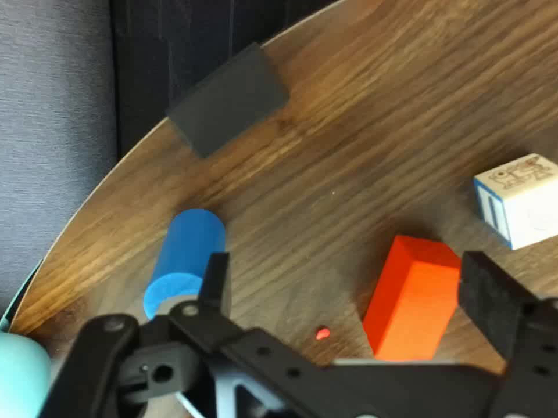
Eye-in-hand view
nearer the camera? the printed wooden cube located at column 529, row 200 or the point at column 52, row 153
Options: the printed wooden cube located at column 529, row 200 | the point at column 52, row 153
the printed wooden cube located at column 529, row 200
How far are the blue cylinder located at column 189, row 250 and the point at column 530, row 85 from each other?
Options: 33 centimeters | 17 centimeters
17 centimeters
What's the range from the camera to the blue cylinder located at column 189, row 250?
Options: 51 centimeters | 30 centimeters | 18 centimeters
18 centimeters
Distance of the red block located at column 413, row 298 from camera < 8.7 centimeters?
Options: No | Yes
No
Is it the case that the point at column 540, row 222 is closer to the camera than the point at column 313, row 281?
Options: Yes | No
Yes
